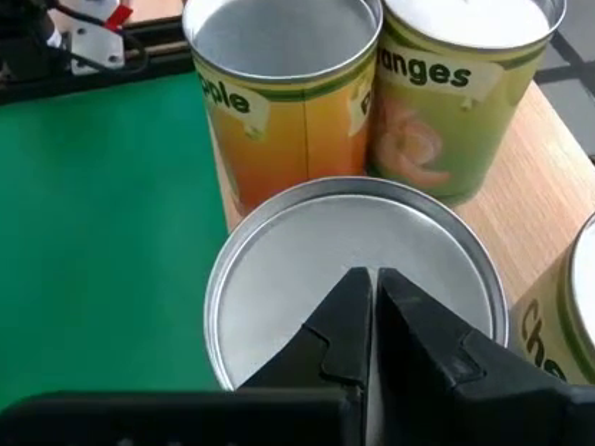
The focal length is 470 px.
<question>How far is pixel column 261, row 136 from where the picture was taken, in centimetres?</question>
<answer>16 cm</answer>
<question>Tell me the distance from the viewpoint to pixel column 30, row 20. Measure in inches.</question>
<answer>17 in</answer>
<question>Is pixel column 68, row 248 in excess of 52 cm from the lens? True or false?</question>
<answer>false</answer>
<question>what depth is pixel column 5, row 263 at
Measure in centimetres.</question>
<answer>39 cm</answer>
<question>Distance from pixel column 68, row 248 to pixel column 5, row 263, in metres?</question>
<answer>0.05 m</answer>
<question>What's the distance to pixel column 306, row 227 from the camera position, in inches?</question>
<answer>5 in</answer>
